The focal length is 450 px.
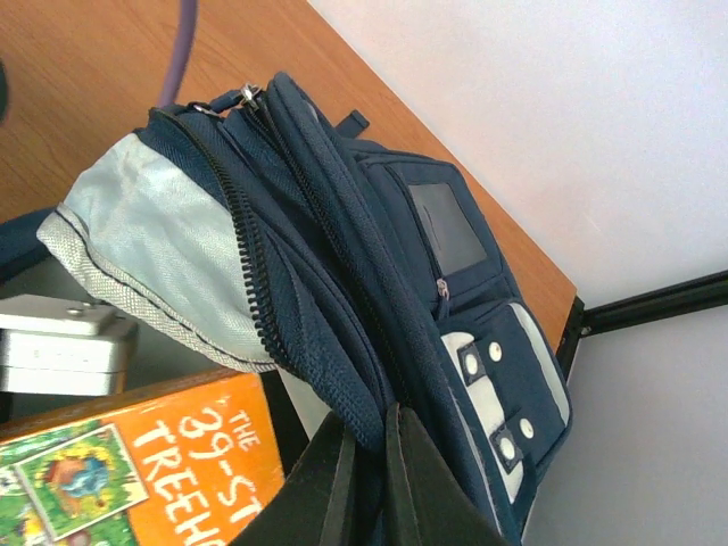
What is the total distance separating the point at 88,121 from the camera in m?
0.379

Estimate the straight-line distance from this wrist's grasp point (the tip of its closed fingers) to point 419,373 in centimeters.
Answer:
2.2

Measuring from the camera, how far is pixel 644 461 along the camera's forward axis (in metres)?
0.480

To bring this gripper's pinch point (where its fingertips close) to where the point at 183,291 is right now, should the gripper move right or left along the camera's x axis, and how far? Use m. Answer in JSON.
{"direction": "left", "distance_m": 0.053}

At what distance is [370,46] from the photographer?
57.2 cm

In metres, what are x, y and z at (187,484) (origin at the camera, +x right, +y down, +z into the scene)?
(-0.078, 0.093, 0.194)

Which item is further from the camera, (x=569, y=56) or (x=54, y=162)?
(x=569, y=56)

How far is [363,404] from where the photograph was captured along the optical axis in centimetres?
8.4

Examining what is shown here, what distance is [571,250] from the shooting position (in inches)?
24.69

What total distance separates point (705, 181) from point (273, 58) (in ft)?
1.629

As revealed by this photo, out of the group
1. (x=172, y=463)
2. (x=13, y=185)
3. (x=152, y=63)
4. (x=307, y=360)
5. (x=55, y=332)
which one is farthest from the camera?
(x=152, y=63)

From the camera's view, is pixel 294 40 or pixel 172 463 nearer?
pixel 172 463

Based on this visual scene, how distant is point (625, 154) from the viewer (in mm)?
499

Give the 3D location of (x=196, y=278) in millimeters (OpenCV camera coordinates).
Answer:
(-48, 2, 126)

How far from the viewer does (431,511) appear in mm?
54

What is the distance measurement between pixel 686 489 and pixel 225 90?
1.992ft

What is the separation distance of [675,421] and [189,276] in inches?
21.92

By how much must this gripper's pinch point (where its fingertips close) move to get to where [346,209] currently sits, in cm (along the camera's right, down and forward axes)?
(-0.6, -5.1, 2.7)

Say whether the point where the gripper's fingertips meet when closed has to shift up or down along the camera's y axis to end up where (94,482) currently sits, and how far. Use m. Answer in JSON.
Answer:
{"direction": "down", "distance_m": 0.055}

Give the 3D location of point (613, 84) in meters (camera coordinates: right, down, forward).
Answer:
(0.257, -0.194, 0.456)

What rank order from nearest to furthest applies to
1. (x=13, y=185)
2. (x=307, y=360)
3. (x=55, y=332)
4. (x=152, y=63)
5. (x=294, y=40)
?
1. (x=307, y=360)
2. (x=55, y=332)
3. (x=13, y=185)
4. (x=152, y=63)
5. (x=294, y=40)

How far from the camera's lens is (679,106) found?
439 mm

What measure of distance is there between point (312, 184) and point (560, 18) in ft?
1.456

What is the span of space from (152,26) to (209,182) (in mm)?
425

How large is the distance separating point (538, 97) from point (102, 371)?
1.665ft

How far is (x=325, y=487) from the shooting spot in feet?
0.197

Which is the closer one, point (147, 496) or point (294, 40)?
point (147, 496)
